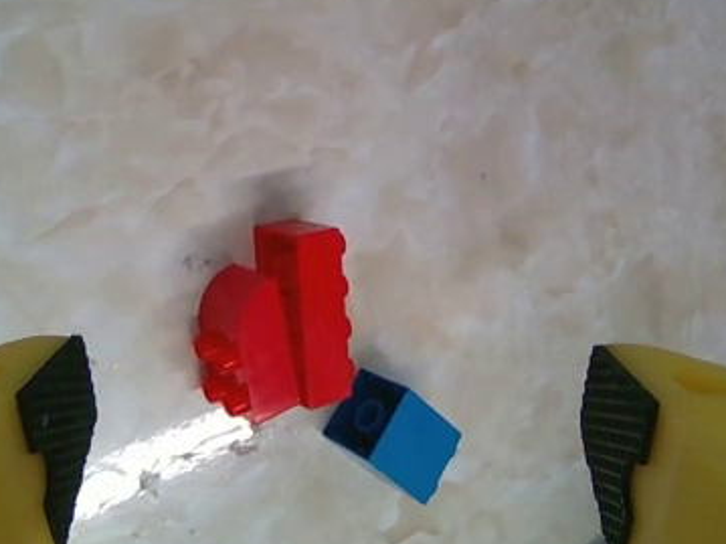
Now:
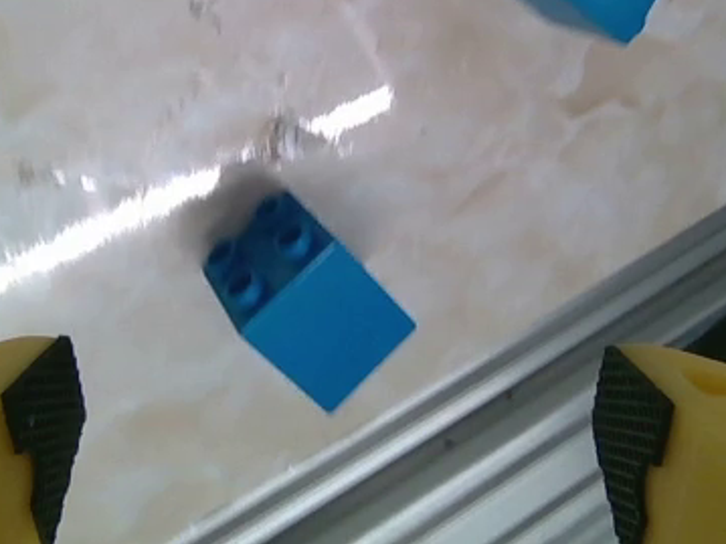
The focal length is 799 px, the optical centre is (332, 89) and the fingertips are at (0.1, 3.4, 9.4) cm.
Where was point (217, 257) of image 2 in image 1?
out of view
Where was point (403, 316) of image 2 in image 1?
out of view
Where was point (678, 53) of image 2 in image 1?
[465, 492]
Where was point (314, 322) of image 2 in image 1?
out of view
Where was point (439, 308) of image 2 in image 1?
out of view
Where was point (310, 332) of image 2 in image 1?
out of view
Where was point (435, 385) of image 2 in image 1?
out of view
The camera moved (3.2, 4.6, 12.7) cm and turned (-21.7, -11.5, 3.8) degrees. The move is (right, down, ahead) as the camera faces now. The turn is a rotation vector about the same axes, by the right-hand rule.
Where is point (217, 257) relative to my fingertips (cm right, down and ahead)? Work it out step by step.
Same point in image 1: out of view, so can't triangulate
Depth ≈ 20.3 cm
Right of the camera = (x − centre x) × depth / focal length = (217 − 332) × 20.3 / 799 = -2.9 cm
Down from the camera = (y − centre y) × depth / focal length = (257 − 89) × 20.3 / 799 = 4.3 cm
From the fingertips = (right, down, depth) − fingertips = (-2.9, 4.3, 20.3) − (0.1, 3.4, 9.4) = (-3.0, 0.9, 10.9) cm
Between the fingers? no
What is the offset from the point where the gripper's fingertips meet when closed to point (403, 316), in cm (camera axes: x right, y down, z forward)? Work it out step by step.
Same point in image 1: out of view, so can't triangulate
Depth ≈ 20.0 cm
Right of the camera = (x − centre x) × depth / focal length = (403 − 332) × 20.0 / 799 = 1.8 cm
Down from the camera = (y − centre y) × depth / focal length = (316 − 89) × 20.0 / 799 = 5.7 cm
From the fingertips = (right, down, depth) − fingertips = (1.8, 5.7, 20.0) − (0.1, 3.4, 9.4) = (1.7, 2.3, 10.6) cm
Between the fingers? no
